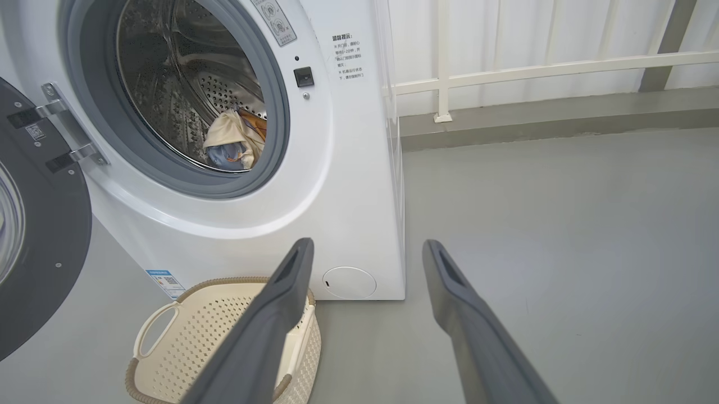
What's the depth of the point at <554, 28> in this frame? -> Roughly 0.943 m from the viewpoint.
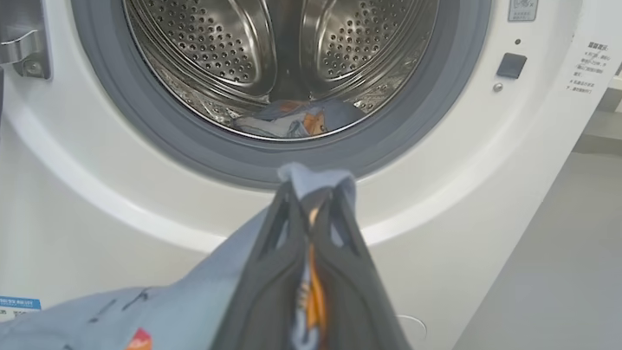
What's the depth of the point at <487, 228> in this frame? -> Roughly 0.451 m from the viewpoint.
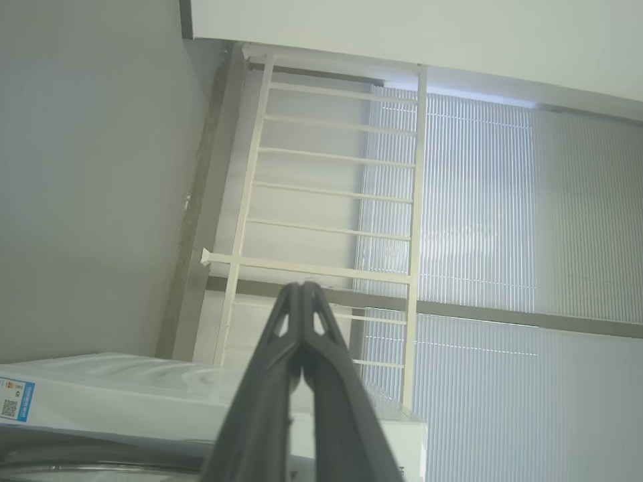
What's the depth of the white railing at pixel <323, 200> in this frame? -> Roughly 1.376 m from the viewpoint.
